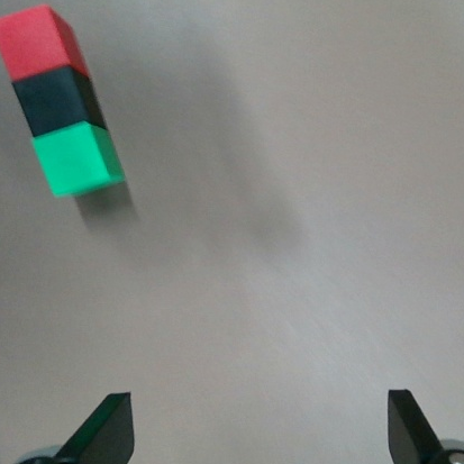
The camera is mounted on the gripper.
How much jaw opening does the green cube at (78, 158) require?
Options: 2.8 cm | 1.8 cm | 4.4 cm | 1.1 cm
4.4 cm
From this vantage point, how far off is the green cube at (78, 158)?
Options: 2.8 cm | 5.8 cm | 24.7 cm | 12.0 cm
24.7 cm
